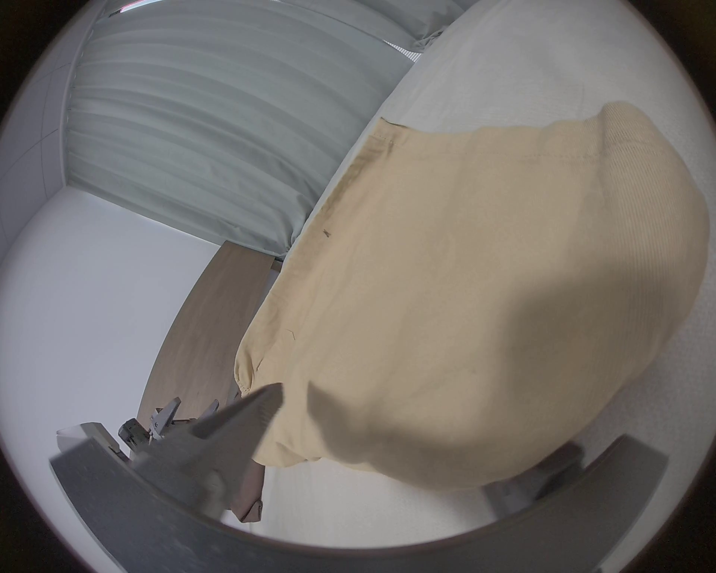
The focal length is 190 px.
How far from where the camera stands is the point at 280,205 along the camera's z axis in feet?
3.56

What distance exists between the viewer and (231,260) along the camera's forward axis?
3.731ft

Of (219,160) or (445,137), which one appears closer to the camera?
(445,137)

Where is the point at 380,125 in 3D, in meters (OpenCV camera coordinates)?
(0.022, -0.153, 0.150)

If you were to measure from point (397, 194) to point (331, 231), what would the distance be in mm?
87

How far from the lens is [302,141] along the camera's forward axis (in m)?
0.84

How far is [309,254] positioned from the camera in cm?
22.4

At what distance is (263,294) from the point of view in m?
1.12

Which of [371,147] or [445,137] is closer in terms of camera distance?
[445,137]

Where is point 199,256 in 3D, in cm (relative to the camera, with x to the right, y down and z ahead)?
(-108.1, -20.8, 108.9)

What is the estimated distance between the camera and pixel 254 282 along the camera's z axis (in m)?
1.14

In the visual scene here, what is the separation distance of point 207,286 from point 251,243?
43.2 centimetres

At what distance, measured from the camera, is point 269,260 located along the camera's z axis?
1300 millimetres

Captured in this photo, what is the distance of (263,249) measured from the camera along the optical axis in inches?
50.21

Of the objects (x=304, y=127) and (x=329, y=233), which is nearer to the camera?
(x=329, y=233)

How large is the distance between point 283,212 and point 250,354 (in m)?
1.06

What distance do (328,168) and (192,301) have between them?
1.05 metres

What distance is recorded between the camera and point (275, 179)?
951 millimetres

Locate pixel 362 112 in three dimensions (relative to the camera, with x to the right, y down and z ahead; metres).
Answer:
(0.025, -0.852, 0.741)

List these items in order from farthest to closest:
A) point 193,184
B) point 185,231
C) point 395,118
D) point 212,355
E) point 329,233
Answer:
point 185,231
point 193,184
point 212,355
point 395,118
point 329,233

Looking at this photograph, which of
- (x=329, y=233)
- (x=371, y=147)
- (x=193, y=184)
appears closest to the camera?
(x=371, y=147)

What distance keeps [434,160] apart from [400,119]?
0.889ft

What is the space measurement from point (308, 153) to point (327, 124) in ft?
0.58
